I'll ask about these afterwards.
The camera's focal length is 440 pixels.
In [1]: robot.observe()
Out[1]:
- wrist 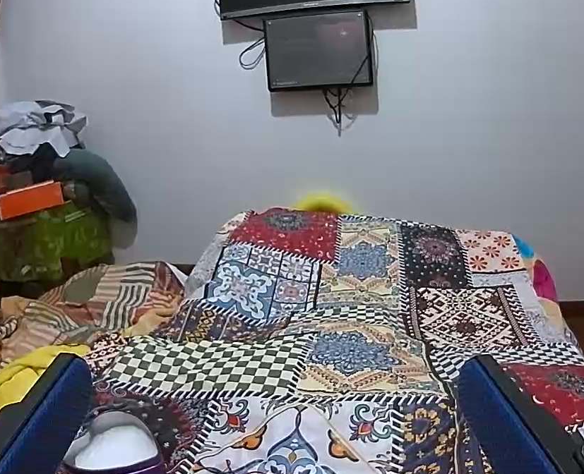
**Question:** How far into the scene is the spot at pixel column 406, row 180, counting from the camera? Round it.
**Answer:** 1.7 m

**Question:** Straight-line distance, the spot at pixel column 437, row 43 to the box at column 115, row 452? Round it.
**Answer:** 1.6 m

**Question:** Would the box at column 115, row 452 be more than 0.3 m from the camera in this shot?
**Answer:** yes

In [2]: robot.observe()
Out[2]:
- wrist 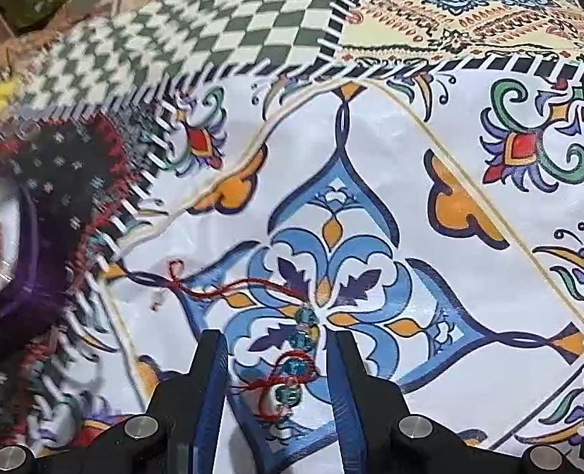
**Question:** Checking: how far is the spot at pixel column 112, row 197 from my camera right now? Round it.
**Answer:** 0.2 m

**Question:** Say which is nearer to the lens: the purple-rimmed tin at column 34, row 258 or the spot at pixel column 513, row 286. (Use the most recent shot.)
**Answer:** the spot at pixel column 513, row 286

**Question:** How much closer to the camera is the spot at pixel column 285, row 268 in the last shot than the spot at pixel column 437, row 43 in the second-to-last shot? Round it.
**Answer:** 1.3 m

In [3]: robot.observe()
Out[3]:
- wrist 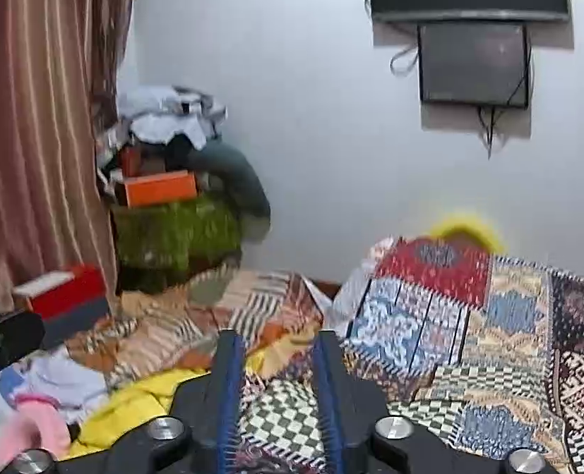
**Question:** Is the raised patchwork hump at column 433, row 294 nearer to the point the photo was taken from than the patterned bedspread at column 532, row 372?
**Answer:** no

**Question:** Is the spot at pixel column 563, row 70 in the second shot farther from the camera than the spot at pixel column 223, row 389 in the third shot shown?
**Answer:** yes

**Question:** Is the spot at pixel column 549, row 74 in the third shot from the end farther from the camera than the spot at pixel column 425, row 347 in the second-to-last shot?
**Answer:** yes

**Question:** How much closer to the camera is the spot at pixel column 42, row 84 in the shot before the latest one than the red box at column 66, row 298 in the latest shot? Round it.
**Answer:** 0.9 m

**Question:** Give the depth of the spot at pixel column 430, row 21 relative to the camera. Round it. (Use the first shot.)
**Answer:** 1.4 m

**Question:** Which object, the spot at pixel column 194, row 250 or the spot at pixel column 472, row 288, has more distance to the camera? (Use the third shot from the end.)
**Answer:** the spot at pixel column 194, row 250

